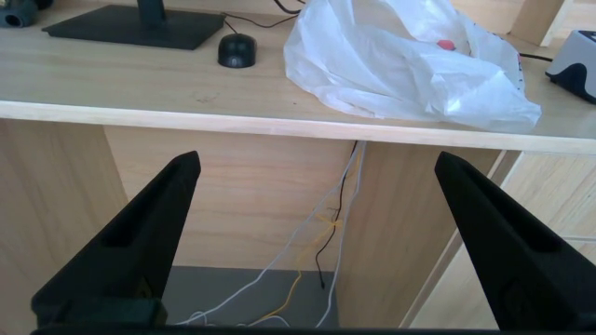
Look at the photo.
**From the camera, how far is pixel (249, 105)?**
The distance from the camera to pixel (249, 105) comes out to 322 mm.

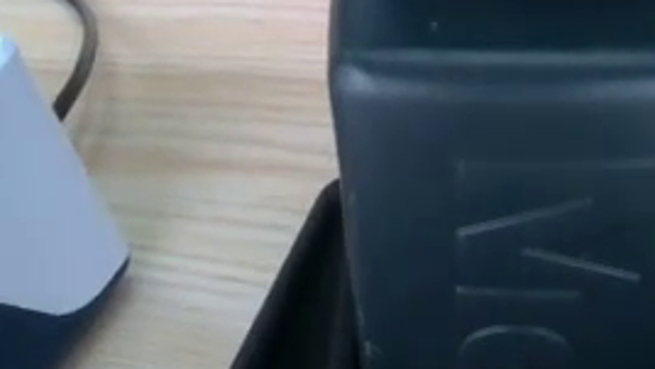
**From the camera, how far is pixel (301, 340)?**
The distance from the camera to pixel (301, 340) comes out to 92 mm.

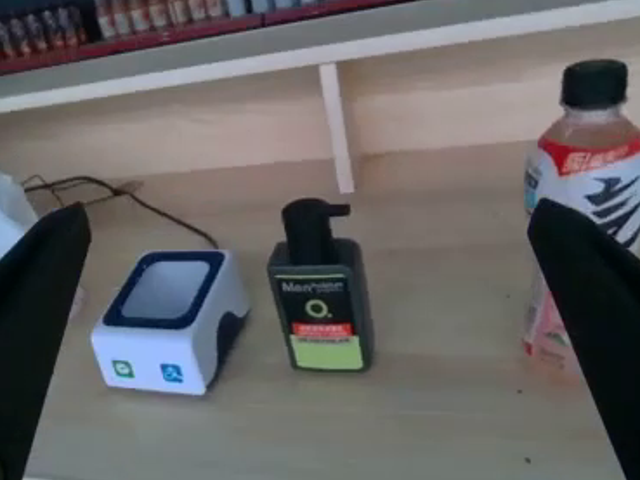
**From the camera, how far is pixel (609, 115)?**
The distance from the camera to pixel (609, 115) comes out to 302 mm.

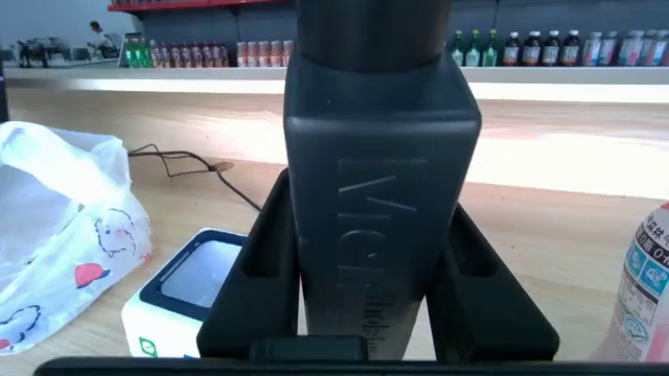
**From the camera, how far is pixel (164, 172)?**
The distance from the camera to pixel (164, 172) comes out to 629 mm.

